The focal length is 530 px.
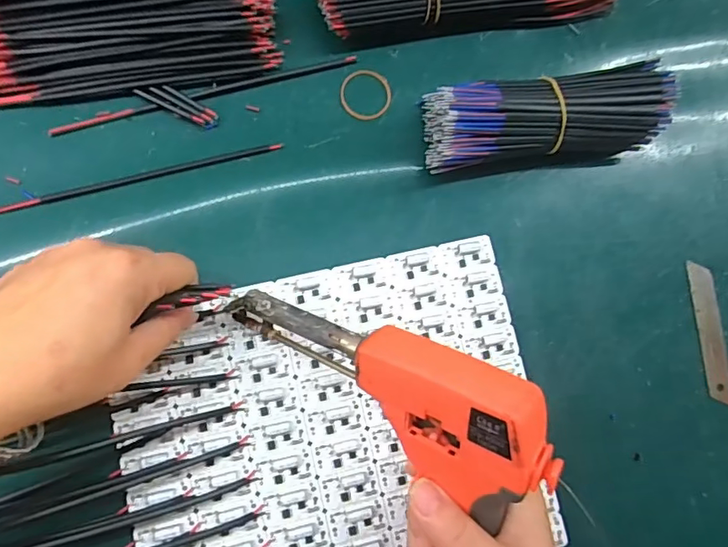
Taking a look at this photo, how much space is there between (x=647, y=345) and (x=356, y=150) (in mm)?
227

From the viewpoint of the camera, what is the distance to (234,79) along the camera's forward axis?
332 mm

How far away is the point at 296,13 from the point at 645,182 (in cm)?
25.8

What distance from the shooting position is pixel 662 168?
1.169 ft

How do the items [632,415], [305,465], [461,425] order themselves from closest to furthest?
[461,425] < [305,465] < [632,415]

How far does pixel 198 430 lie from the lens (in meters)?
0.304

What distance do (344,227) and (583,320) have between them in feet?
0.541

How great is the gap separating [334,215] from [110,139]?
0.144 metres

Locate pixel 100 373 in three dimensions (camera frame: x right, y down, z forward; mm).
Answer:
(-113, 43, 226)

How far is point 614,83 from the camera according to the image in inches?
12.57

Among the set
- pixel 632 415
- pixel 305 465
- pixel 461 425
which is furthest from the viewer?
pixel 632 415

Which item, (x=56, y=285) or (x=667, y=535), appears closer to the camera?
(x=56, y=285)

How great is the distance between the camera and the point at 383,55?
1.143ft

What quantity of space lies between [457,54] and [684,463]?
12.11 inches

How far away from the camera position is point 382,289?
328 millimetres

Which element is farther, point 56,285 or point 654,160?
point 654,160

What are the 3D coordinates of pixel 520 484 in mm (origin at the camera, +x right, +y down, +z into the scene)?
(65, 87, 217)

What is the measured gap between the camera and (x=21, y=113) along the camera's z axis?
0.313 metres

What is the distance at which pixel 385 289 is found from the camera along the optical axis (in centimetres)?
32.8

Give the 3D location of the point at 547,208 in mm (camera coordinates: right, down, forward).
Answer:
(121, -43, 347)

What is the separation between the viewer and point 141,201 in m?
0.318

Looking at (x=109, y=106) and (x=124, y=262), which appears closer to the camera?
(x=124, y=262)

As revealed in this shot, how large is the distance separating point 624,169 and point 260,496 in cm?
31.2
